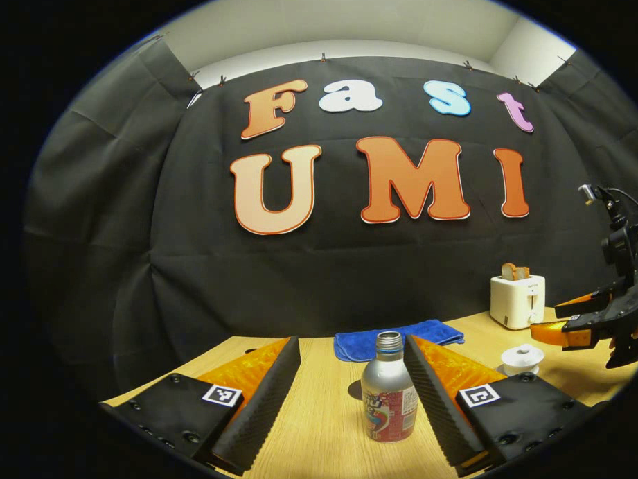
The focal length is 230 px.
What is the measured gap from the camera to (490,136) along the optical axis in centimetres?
55.2

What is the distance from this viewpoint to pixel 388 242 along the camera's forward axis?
1.984 ft

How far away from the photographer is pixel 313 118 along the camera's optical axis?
2.105 ft

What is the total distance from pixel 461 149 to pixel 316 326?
31.78 inches

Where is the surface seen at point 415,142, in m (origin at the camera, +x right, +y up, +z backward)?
(0.300, 0.358, -0.598)

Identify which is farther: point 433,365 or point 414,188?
point 414,188

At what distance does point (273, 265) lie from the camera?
2.114 feet

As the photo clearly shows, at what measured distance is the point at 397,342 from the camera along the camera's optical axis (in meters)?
0.194

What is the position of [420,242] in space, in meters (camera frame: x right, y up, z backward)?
(0.292, -0.009, -0.594)

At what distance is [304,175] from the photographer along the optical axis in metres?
0.634

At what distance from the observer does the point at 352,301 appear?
618 mm

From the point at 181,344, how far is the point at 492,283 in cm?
119.1

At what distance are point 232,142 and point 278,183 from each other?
28.3 centimetres

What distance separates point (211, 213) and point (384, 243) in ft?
1.850

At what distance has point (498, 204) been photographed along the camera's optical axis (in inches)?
21.70

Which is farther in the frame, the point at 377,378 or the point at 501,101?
the point at 501,101

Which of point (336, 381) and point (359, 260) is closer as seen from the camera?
point (336, 381)

